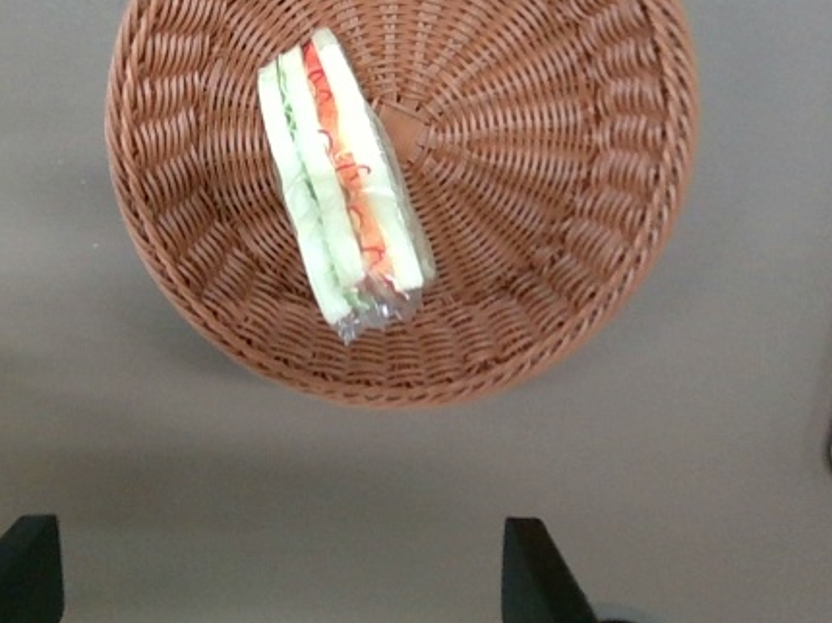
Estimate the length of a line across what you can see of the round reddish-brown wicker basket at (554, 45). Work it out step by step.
Actual size ≈ 28.7 cm
Edge pixels: (107, 109), (695, 109)
Size in pixels = 695 − 107 = 588 px
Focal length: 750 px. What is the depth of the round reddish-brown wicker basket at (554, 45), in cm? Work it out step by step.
Depth = focal length × actual size ÷ size in pixels = 750 × 28.7 ÷ 588 = 36.6 cm
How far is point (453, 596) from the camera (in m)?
0.53
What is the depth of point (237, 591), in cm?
53.5
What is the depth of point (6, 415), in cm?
49.3
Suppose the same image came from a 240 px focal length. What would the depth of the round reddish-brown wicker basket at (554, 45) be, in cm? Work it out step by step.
Depth = focal length × actual size ÷ size in pixels = 240 × 28.7 ÷ 588 = 11.7 cm
